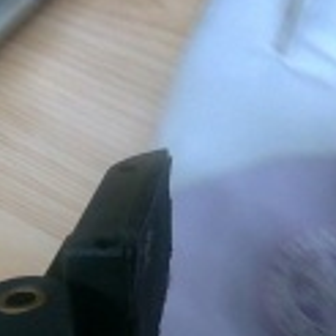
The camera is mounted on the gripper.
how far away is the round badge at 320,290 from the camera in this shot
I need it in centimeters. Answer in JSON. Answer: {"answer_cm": 12.3}
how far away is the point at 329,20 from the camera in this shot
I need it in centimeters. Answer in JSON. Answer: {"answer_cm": 16.2}
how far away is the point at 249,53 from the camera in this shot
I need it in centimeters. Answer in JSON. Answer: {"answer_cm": 16.1}
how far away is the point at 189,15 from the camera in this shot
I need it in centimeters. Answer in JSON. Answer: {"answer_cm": 21.6}
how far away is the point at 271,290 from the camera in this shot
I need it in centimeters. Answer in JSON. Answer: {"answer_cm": 12.4}
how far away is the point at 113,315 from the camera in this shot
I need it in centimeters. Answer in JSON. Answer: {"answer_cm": 7.5}
